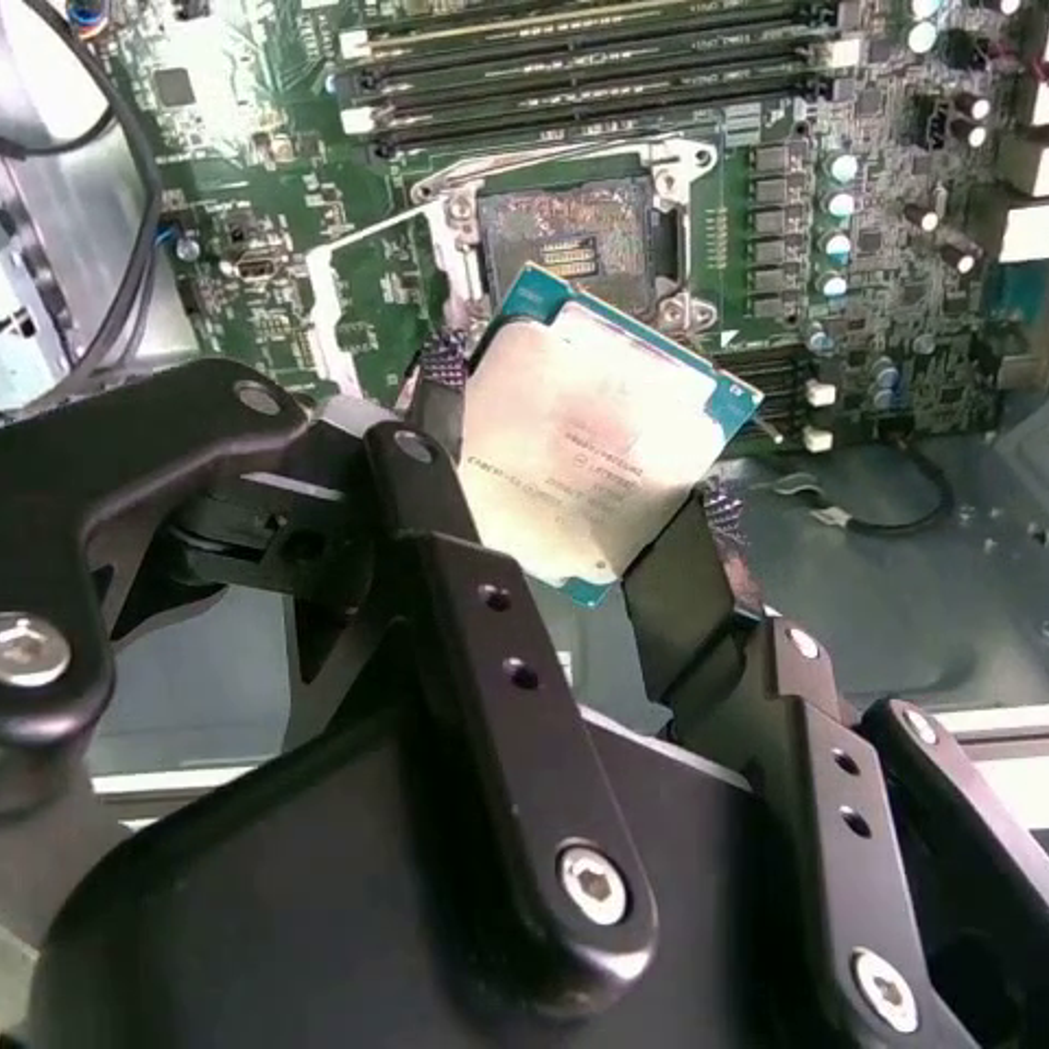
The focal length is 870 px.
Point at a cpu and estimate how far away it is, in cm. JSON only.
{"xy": [602, 449], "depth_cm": 14.5}
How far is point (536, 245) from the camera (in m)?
0.30
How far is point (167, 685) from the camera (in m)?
0.29
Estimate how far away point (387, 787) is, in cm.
6.9
